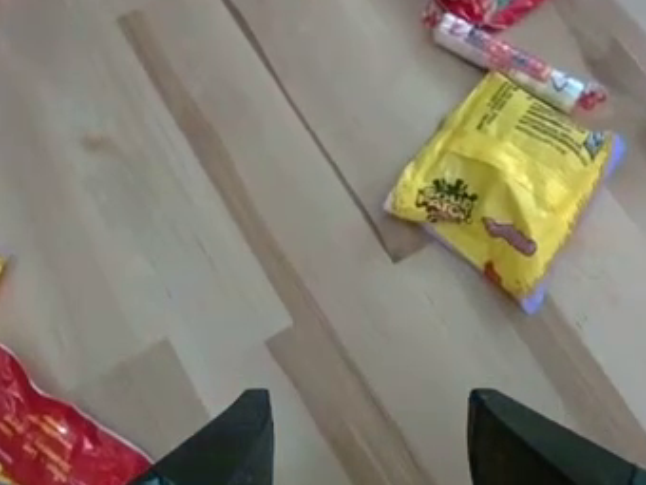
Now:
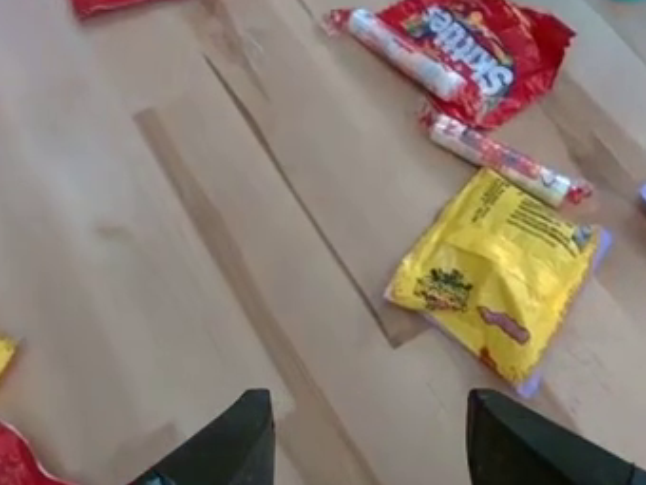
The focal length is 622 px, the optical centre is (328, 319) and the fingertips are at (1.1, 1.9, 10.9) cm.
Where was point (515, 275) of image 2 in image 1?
[522, 184]
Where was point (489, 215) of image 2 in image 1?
[496, 122]
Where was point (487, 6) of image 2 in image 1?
out of view
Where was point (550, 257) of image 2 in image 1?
[559, 165]
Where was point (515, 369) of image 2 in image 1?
[520, 283]
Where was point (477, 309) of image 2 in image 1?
[482, 220]
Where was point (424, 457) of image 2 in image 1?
[424, 378]
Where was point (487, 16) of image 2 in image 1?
out of view
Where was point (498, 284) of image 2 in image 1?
[505, 193]
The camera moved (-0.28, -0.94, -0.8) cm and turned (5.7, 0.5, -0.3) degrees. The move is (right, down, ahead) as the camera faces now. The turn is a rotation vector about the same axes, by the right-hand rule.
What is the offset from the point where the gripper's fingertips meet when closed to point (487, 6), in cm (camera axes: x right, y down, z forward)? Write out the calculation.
Same point in image 1: out of view, so can't triangulate
Estimated depth: about 28.0 cm
Right of the camera = (x - centre x) * depth / focal length = (487 - 328) * 28.0 / 622 = 7.2 cm
Down from the camera = (y - centre y) * depth / focal length = (6 - 319) * 28.0 / 622 = -14.1 cm
Offset = (right, down, depth) - fingertips = (7.2, -14.1, 28.0) - (1.1, 1.9, 10.9) = (6.1, -16.0, 17.1) cm
Between the fingers? no
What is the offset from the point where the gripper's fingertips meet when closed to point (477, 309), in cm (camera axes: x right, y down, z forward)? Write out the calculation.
Same point in image 1: (482, 220)
Lens distortion: small
With the camera's turn undone = (482, 220) rotated by (-5.7, -0.5, 0.3) degrees = (475, 284)
Shift in y = 284 - 309 = -25 px
Pixels from centre = 284 - 319 = -35 px
Depth = (focal length * move down - pixels from centre * move ahead) / shift = (622 * (-0.94) - (-35) * (-0.8)) / (-25) = (-584.68 - 28) / (-25) = -612.68 / (-25) = 24.5 cm
Right of the camera = (x - centre x) * depth / focal length = (477 - 328) * 24.5 / 622 = 5.9 cm
Down from the camera = (y - centre y) * depth / focal length = (309 - 319) * 24.5 / 622 = -0.4 cm
Offset = (right, down, depth) - fingertips = (5.9, -0.4, 24.5) - (1.1, 1.9, 10.9) = (4.8, -2.3, 13.6) cm
Between the fingers? no
